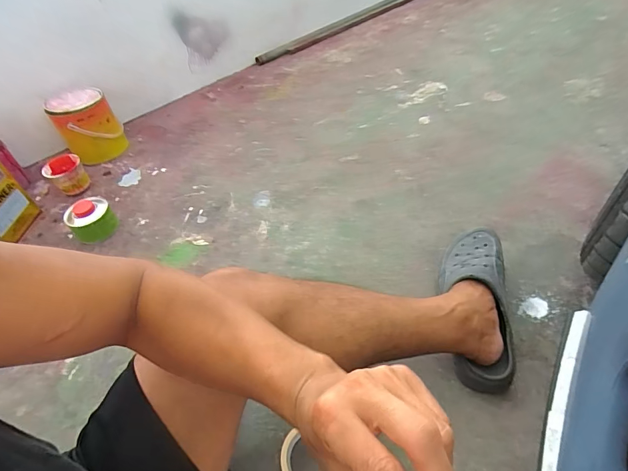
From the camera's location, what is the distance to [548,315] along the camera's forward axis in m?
0.679

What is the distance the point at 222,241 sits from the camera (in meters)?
0.878

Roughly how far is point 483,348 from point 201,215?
27.21 inches

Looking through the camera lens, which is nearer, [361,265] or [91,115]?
[361,265]

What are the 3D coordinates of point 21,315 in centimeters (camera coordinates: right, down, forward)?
(-20.1, 5.5, 26.3)

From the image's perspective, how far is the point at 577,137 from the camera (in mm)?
998

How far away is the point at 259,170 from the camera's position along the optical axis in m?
1.054

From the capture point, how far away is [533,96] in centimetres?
116.7

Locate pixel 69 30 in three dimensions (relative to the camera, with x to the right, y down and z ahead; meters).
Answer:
(-0.732, -0.614, 1.146)

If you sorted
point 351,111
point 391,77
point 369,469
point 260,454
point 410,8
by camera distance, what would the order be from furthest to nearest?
point 410,8
point 391,77
point 351,111
point 260,454
point 369,469

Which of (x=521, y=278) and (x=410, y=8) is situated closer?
(x=521, y=278)

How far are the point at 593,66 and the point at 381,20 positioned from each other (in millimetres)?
861

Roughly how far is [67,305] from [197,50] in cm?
129.3

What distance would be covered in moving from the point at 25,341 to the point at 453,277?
60.0cm

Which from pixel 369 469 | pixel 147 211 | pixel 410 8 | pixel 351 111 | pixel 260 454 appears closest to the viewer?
pixel 369 469

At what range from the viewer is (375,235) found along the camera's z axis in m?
0.835

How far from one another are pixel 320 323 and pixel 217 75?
1.209 meters

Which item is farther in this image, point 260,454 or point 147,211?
point 147,211

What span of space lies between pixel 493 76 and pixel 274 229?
95.4 centimetres

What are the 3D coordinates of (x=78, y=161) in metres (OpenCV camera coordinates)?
(-0.659, -0.206, 1.071)

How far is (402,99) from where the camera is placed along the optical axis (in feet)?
4.009

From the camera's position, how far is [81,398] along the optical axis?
0.666 m

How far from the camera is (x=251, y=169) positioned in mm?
1060
